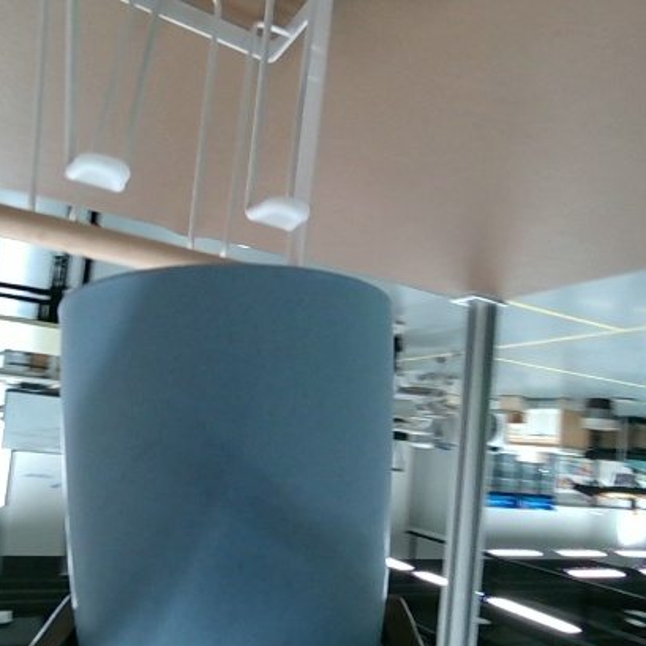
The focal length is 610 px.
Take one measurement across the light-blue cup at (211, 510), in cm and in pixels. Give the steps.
Real span ≈ 6.3 cm
Opposite edges: (68, 510), (386, 510)
Span in pixels = 386 − 68 = 318 px
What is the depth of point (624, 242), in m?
0.66
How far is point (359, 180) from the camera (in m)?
0.57
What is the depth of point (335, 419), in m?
0.11
